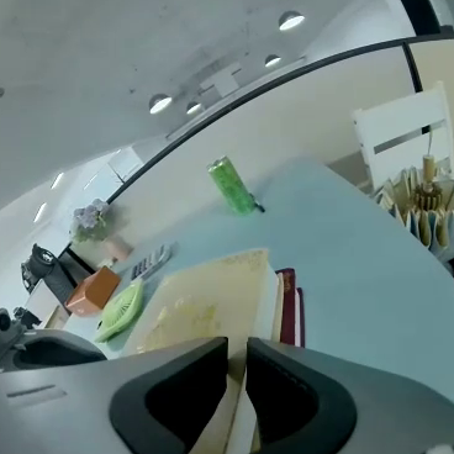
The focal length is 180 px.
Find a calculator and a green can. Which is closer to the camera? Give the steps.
Calculator: at (143, 269), depth: about 50.3 cm
Green can: at (222, 173), depth: about 40.3 cm
Comparison: 40.3 < 50.3
Answer: green can
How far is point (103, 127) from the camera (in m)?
2.94
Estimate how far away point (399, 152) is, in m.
0.40
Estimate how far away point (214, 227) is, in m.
0.52
